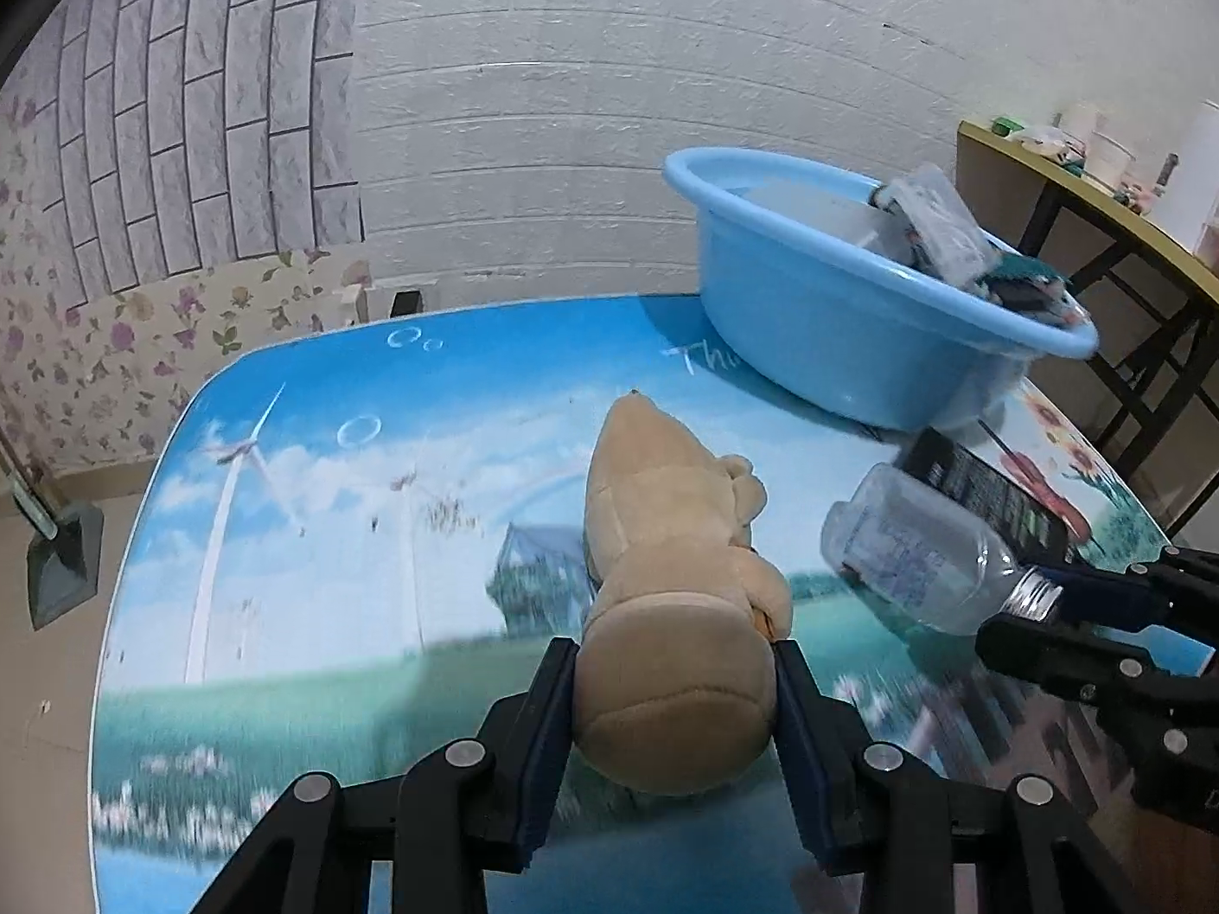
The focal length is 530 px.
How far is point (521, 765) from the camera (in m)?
0.07
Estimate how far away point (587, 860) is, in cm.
11.3
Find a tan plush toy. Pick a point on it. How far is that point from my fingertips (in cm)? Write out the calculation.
Where the fingertips would meet: pixel (669, 652), depth: about 13.1 cm
Tan plush toy: pixel (673, 667), depth: about 9.7 cm
Forward = object depth - fingertip depth = 9.7 - 13.1 = -3.4 cm
Right of the fingertips: about 0.1 cm
Down from the fingertips: about -0.6 cm
Distance = sqrt(forward^2 + right^2 + down^2) = sqrt((-3.4)^2 + 0.1^2 + (-0.6)^2) = 3.5 cm
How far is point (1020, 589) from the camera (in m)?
0.12
